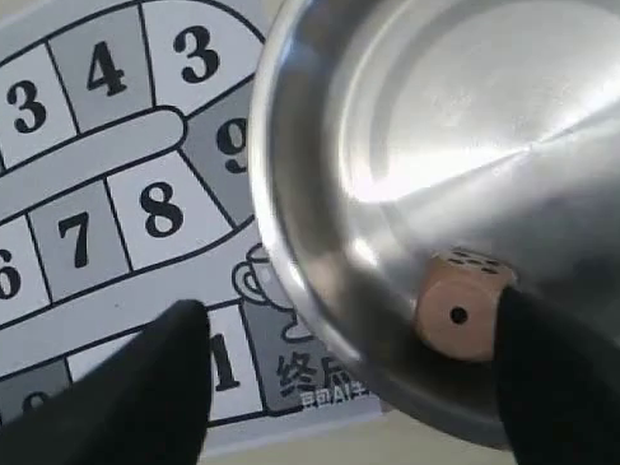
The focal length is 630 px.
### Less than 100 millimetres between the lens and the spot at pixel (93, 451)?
yep

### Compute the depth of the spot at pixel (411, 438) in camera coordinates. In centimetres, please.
24.2 centimetres

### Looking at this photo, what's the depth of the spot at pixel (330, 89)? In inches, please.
9.1 inches

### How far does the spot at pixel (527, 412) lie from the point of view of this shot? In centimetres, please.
10.4 centimetres

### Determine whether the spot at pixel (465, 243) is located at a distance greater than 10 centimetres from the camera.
yep

